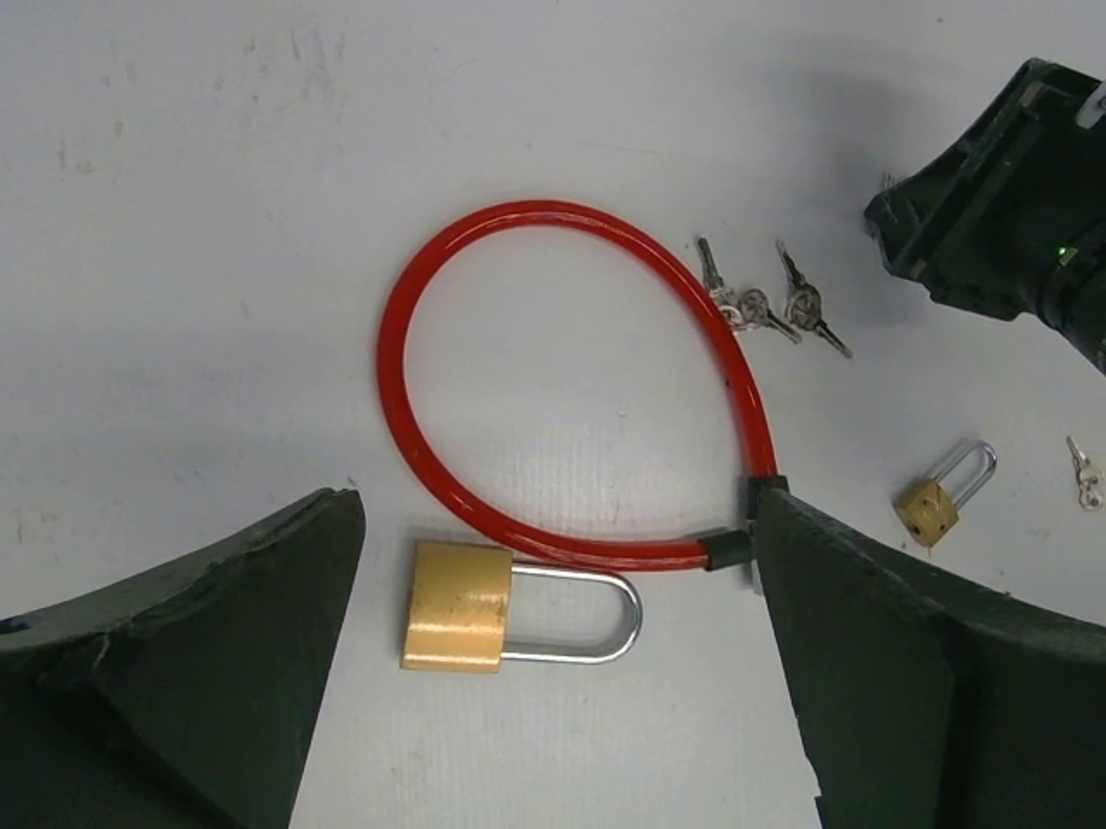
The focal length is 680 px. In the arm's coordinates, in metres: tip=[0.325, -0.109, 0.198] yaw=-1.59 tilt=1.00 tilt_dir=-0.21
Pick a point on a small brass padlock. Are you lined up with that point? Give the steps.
Small brass padlock: at (927, 510)
Going straight down, the gripper lands at: (453, 495)
Gap right in the picture ≈ 0.263 m
Gap up in the picture ≈ -0.007 m
Picture right, in the arm's axes = (cos(yaw), sin(yaw)) = (cos(-1.59), sin(-1.59)) = (-0.019, -1.000)
Picture up, in the arm's axes = (-sin(yaw), cos(yaw)) = (1.000, -0.019)
Move = gap right × picture right + gap up × picture up = 0.263 × (-0.019, -1.000) + (-0.007) × (1.000, -0.019) = (-0.012, -0.263) m
New position = tip + move = (0.325, -0.109) + (-0.012, -0.263) = (0.313, -0.372) m
Distance to move = √((-0.012)² + (-0.263)²) = 0.263 m
Lined up (within 0.02 m)? 0.263 ≥ 0.02, so no
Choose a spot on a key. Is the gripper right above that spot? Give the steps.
Key: at (754, 310)
Going straight down, the gripper lands at: (453, 495)
Gap right in the picture ≈ 0.158 m
Gap up in the picture ≈ 0.100 m
Picture right, in the arm's axes = (cos(yaw), sin(yaw)) = (cos(-1.59), sin(-1.59)) = (-0.019, -1.000)
Picture up, in the arm's axes = (-sin(yaw), cos(yaw)) = (1.000, -0.019)
Move = gap right × picture right + gap up × picture up = 0.158 × (-0.019, -1.000) + 0.100 × (1.000, -0.019) = (0.097, -0.160) m
New position = tip + move = (0.325, -0.109) + (0.097, -0.160) = (0.422, -0.269) m
Distance to move = √(0.097² + (-0.160)²) = 0.187 m
Lined up (within 0.02 m)? 0.187 ≥ 0.02, so no
